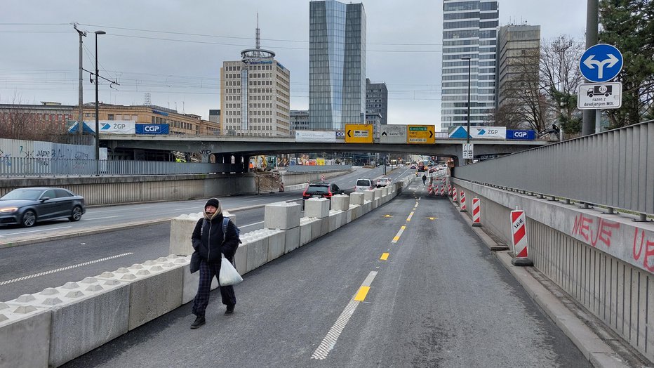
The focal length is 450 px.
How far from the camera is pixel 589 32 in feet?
29.3

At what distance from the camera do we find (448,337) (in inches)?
226

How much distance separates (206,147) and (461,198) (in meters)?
31.5

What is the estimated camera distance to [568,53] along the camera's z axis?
44719mm

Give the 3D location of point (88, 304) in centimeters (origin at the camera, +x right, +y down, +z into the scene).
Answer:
(-263, 132, 494)

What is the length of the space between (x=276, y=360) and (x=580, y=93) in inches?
275

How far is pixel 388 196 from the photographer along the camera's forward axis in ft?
126

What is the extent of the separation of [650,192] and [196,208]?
979 inches

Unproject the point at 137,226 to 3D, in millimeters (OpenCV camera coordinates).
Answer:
(-7034, 1573, 16641)

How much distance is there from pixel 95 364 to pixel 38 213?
1487cm

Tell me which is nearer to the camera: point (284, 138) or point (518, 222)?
point (518, 222)

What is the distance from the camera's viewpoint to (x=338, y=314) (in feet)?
21.7

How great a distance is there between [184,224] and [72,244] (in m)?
6.09

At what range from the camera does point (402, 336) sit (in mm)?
5762

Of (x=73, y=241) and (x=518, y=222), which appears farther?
(x=73, y=241)

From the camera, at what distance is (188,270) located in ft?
23.0

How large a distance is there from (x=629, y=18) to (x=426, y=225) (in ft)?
59.3

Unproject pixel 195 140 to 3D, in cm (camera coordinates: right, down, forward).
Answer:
(-1475, -484, 5034)

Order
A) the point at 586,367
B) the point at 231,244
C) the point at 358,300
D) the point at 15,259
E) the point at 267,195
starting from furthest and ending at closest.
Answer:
1. the point at 267,195
2. the point at 15,259
3. the point at 358,300
4. the point at 231,244
5. the point at 586,367

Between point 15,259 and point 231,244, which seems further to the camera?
point 15,259

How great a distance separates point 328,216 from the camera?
53.3 feet

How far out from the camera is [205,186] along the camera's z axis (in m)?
45.3

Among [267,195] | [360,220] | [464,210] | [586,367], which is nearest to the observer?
[586,367]
